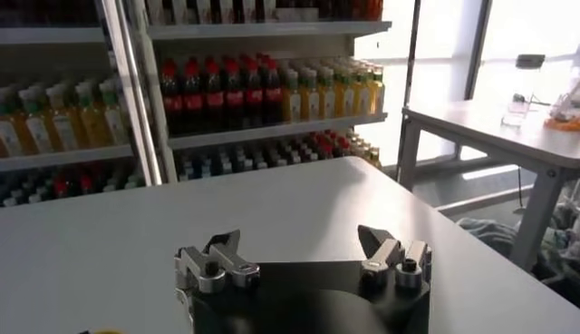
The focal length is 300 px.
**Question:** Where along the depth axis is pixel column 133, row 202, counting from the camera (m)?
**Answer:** 0.495 meters from the camera.

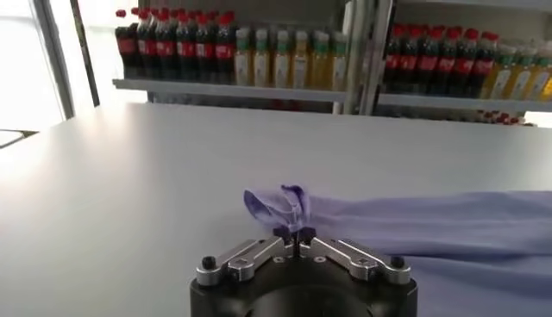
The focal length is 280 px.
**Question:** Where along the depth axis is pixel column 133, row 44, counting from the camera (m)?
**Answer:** 1.018 meters from the camera.

